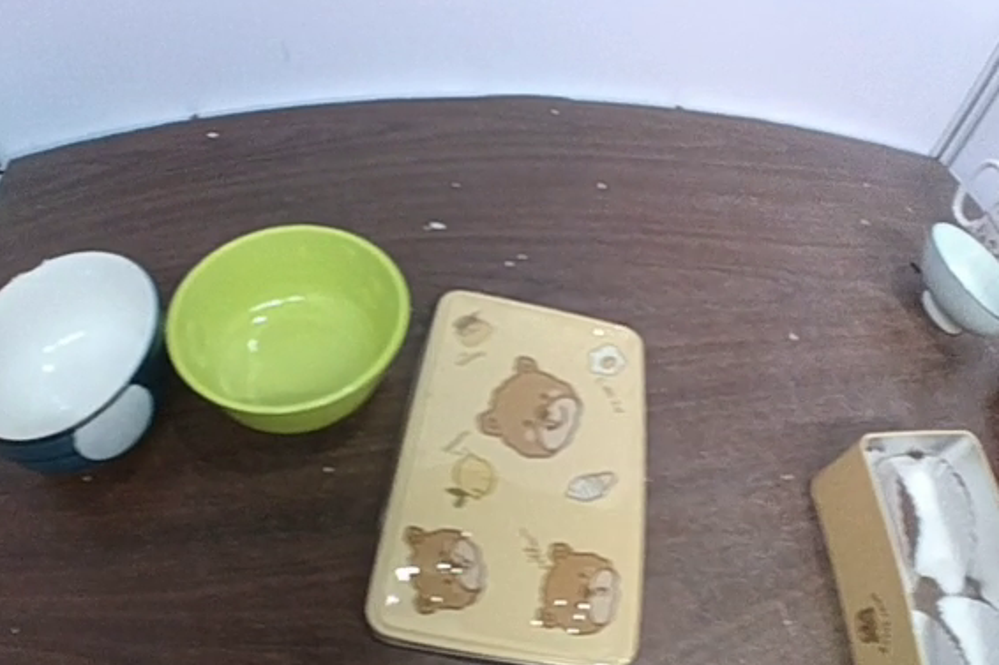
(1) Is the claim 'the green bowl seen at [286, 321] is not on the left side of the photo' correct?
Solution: no
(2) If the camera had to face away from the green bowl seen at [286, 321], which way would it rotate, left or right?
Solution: right
